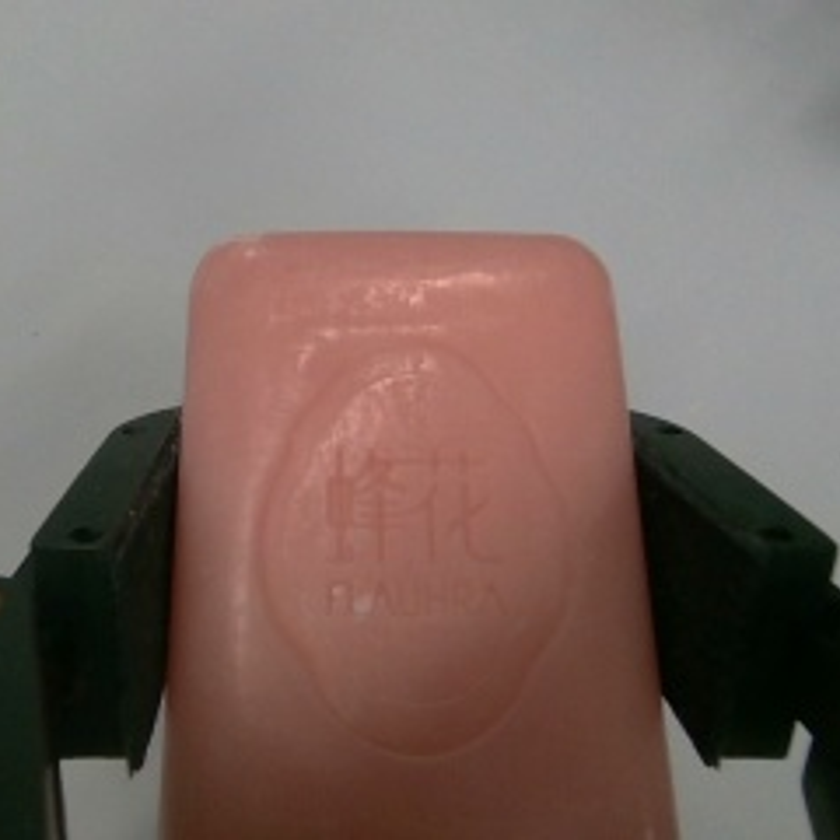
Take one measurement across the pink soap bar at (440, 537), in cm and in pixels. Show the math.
Actual size ~ 4.9 cm
Opposite edges: (180, 537), (638, 537)
Size in pixels = 638 - 180 = 458 px
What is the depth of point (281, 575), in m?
0.076
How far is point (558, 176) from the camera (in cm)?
18.0
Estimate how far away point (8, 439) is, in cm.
15.6
